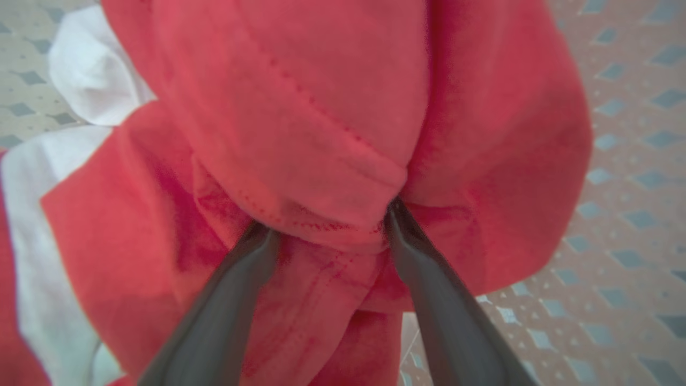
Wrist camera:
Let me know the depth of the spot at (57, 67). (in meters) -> approx. 0.097 meters
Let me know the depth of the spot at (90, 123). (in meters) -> approx. 0.113 meters
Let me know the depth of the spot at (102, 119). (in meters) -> approx. 0.113 meters
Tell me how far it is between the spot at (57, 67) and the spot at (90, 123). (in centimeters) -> approx. 2.5 centimeters
